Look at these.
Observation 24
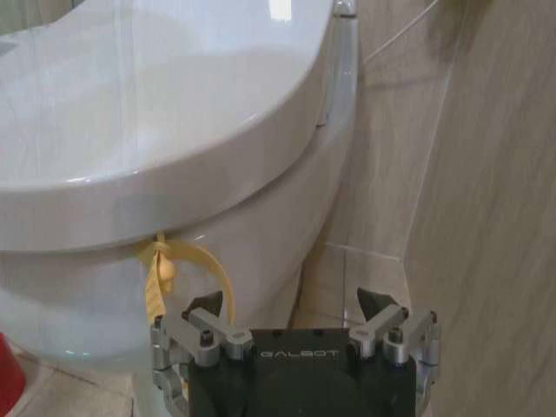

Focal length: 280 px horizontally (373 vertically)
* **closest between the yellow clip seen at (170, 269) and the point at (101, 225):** The point at (101, 225)
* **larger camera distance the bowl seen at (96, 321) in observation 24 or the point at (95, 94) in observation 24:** The point at (95, 94) in observation 24
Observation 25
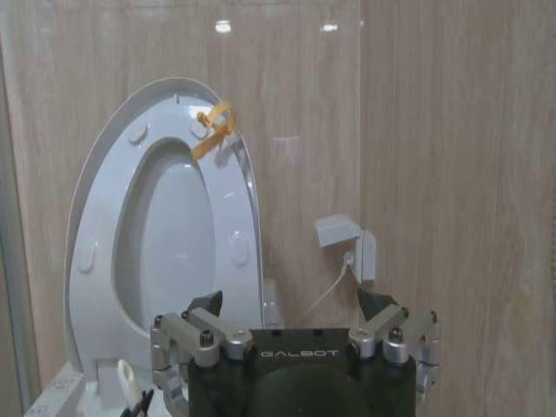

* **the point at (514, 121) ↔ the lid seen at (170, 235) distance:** 600 mm
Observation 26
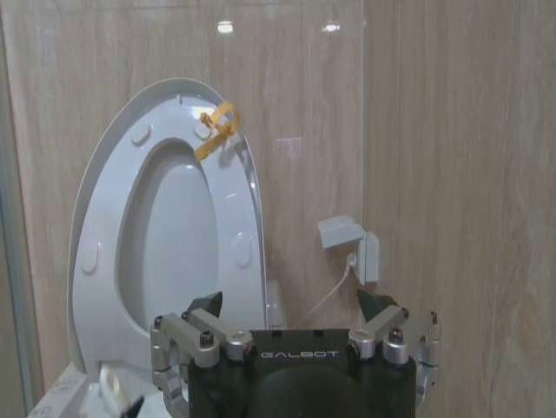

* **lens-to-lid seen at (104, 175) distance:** 586 mm
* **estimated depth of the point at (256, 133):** 885 mm
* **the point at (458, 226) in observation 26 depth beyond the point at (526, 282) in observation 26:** 115 mm
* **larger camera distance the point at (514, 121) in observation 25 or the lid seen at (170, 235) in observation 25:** The lid seen at (170, 235) in observation 25
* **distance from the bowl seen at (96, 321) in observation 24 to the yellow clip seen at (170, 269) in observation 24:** 60 mm
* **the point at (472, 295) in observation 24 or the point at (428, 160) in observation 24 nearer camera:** The point at (472, 295) in observation 24
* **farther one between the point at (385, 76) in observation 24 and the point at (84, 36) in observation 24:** The point at (385, 76) in observation 24
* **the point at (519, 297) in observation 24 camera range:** 375 mm
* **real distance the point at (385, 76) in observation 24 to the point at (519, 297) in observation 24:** 536 mm
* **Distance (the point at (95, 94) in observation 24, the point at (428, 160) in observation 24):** 801 mm
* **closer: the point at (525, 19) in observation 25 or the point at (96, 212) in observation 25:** The point at (525, 19) in observation 25
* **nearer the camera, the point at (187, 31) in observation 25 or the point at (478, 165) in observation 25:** The point at (478, 165) in observation 25
